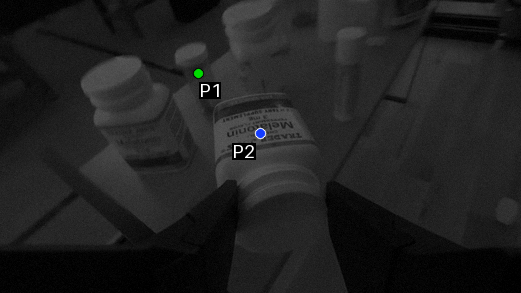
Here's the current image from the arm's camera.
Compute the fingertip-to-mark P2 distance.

3 cm

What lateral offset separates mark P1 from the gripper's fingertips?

6 cm left

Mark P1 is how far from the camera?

22 cm

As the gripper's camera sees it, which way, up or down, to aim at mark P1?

Up

